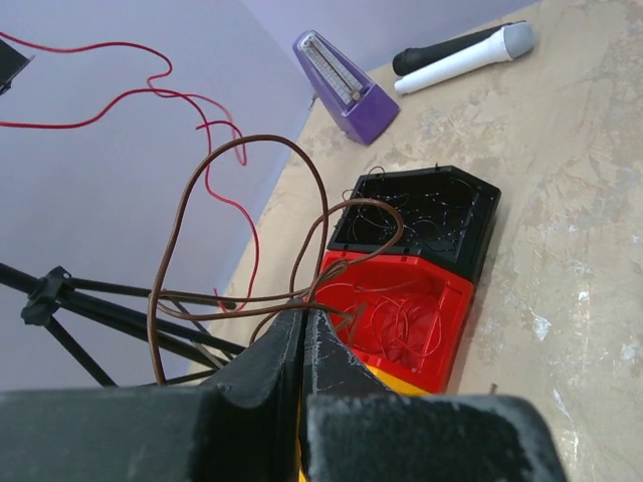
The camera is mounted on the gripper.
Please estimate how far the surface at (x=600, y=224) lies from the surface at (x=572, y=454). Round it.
22 cm.
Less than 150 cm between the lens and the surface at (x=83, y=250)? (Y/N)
Y.
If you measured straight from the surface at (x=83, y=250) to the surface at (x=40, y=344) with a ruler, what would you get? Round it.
15 cm.
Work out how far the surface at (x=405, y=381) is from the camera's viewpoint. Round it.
37 cm.
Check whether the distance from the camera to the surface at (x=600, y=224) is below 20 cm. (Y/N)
N.
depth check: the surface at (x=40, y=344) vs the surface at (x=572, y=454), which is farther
The surface at (x=40, y=344).
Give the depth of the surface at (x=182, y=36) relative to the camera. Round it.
76 cm.
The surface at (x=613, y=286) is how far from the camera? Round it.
35 cm.
